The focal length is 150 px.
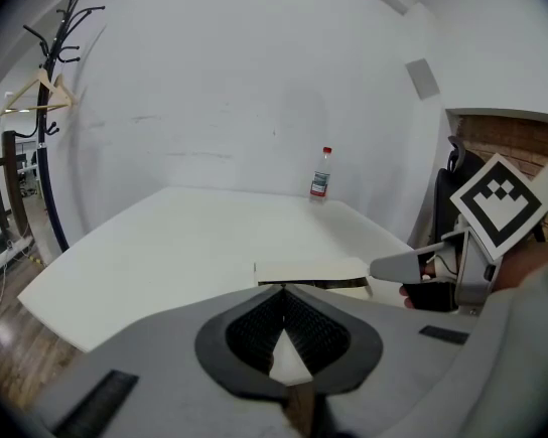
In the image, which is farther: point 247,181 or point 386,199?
point 386,199

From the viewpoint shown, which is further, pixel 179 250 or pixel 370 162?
pixel 370 162

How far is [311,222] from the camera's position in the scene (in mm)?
462

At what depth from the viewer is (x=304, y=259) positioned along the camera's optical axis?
302 millimetres

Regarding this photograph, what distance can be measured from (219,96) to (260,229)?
0.56 m

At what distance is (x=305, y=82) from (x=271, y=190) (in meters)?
0.51

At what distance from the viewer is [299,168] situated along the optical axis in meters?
0.64

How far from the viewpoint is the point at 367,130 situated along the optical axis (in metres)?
0.60

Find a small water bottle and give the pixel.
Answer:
[320,172]

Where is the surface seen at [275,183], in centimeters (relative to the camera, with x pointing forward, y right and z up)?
(65.8, 0.6, 15.6)

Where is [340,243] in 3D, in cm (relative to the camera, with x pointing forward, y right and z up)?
(36.9, 17.1, -6.4)

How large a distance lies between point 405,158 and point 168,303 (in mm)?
1161

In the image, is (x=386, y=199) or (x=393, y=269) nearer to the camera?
(x=393, y=269)

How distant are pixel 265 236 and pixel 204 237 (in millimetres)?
138

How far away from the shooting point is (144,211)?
0.37m

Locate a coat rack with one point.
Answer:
(43, 101)

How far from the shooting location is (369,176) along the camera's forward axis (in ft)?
2.30

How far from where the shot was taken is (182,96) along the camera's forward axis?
459 millimetres

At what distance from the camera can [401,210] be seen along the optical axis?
82.6 centimetres
